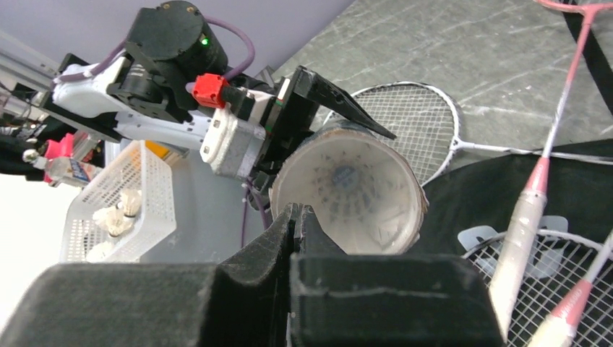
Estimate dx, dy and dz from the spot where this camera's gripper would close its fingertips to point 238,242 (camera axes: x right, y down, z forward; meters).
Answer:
(-0.136, 0.117, 0.456)

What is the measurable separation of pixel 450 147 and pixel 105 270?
45.3 centimetres

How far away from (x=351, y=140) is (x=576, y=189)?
1.148ft

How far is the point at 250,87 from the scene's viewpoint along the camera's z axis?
29.1 cm

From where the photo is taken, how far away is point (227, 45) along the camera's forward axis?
67.4cm

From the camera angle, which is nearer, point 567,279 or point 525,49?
point 567,279

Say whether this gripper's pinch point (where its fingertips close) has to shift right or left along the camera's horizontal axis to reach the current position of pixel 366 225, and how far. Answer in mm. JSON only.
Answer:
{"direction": "right", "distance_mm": 33}

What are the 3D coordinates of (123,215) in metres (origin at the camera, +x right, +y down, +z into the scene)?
(-0.489, 0.112, 0.809)

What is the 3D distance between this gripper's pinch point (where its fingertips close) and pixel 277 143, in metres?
0.16

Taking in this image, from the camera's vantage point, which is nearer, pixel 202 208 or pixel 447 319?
pixel 447 319

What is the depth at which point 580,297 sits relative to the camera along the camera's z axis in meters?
0.29

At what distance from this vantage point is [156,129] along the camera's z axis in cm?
48.6

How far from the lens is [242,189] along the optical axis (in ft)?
2.14

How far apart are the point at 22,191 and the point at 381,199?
1.95m

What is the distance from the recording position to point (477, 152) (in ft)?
1.39

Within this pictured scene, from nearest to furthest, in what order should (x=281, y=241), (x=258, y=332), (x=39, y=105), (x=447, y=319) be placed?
(x=447, y=319)
(x=258, y=332)
(x=281, y=241)
(x=39, y=105)

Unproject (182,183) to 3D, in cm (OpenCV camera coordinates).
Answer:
(-32.2, 2.9, 77.7)

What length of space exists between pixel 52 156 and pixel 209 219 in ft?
3.03

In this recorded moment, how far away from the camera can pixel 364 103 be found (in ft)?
1.84

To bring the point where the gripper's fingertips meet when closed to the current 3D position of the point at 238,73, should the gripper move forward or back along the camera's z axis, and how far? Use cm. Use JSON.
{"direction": "forward", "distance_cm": 14.5}

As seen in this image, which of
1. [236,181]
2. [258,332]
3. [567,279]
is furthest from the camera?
[236,181]

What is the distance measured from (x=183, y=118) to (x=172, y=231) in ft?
1.53

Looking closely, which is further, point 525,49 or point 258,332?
point 525,49

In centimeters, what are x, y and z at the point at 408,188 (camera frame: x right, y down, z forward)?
(4.4, 0.7, 14.3)

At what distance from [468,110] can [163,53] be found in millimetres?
403

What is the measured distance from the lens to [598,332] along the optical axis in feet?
0.98

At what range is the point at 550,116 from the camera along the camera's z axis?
39.3cm
